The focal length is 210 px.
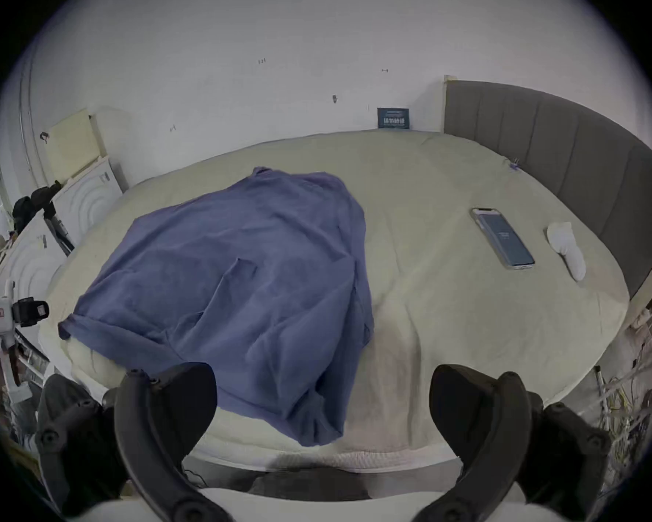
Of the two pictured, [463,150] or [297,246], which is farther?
[463,150]

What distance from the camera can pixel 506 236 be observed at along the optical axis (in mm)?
263

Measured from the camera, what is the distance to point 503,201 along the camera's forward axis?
328 millimetres

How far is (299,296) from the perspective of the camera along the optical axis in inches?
9.28

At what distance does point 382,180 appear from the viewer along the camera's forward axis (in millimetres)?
426

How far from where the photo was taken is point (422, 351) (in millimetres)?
176

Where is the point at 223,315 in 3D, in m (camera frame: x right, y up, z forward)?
(-0.124, -0.065, 0.228)

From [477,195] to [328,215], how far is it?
0.324 meters

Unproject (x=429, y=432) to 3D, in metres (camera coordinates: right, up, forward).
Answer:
(0.088, -0.143, 0.122)

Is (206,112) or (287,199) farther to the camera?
(206,112)

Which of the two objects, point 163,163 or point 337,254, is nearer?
point 337,254

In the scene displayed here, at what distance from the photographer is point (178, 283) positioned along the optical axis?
274mm

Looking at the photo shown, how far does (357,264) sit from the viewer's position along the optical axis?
25.5 cm

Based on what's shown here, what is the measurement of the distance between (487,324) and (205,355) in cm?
31.8

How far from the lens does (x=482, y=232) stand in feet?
0.917

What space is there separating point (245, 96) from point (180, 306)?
112.2 cm

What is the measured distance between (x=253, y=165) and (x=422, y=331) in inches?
26.98
